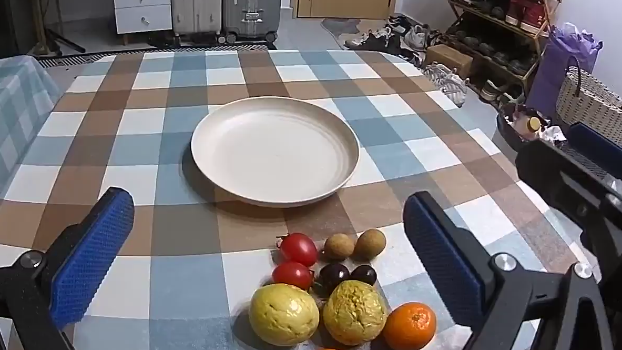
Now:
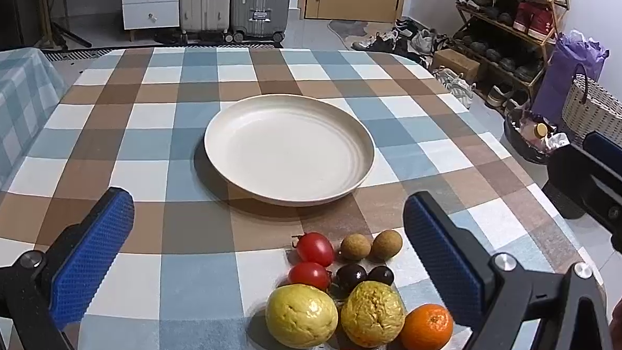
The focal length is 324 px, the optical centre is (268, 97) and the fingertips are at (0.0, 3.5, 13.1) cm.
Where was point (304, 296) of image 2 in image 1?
[284, 295]
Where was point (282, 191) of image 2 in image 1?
[268, 193]
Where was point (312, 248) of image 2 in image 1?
[295, 248]
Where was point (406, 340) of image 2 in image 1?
[389, 338]
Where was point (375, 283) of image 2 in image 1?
[356, 282]
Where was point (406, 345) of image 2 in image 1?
[390, 343]
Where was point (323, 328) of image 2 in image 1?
[304, 326]
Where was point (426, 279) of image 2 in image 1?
[411, 278]
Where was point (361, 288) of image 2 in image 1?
[342, 287]
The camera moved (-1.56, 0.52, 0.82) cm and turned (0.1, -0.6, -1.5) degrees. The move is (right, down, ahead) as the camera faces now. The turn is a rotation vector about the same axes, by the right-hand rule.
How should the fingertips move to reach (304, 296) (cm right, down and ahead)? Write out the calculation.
Match in image 1: (284, 295)
Lens distortion: too large to triangulate
Depth: about 20.2 cm
Right of the camera: about 2.6 cm
Down from the camera: about 14.4 cm
From the fingertips = (right, down, depth) - fingertips = (2.6, 14.4, 20.2) - (0.0, 3.5, 13.1) = (2.6, 10.9, 7.1) cm
Is that point where the fingertips would close? no
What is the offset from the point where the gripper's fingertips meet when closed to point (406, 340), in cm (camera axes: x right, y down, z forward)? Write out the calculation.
Match in image 1: (389, 338)
Lens distortion: too large to triangulate
Depth: about 19.0 cm
Right of the camera: about 11.3 cm
Down from the camera: about 19.8 cm
From the fingertips = (right, down, depth) - fingertips = (11.3, 19.8, 19.0) - (0.0, 3.5, 13.1) = (11.3, 16.3, 5.9) cm
Is that point where the fingertips would close? no
